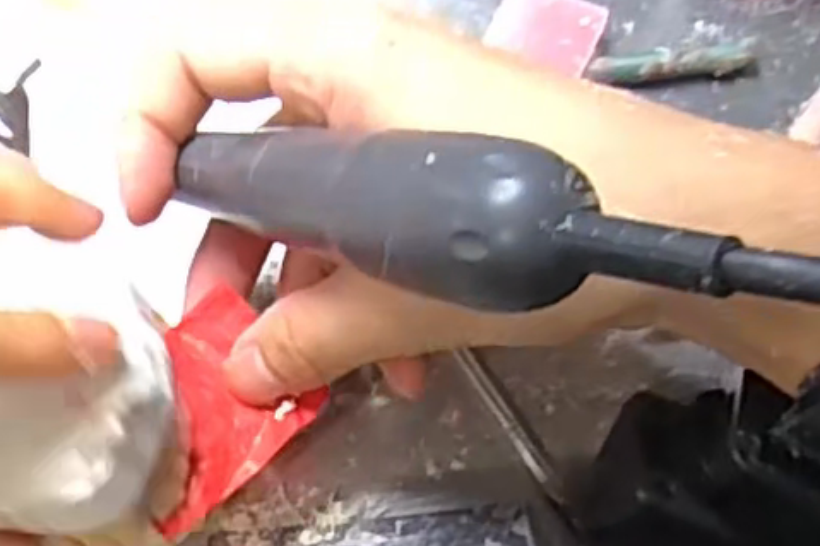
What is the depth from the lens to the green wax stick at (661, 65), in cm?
30.8
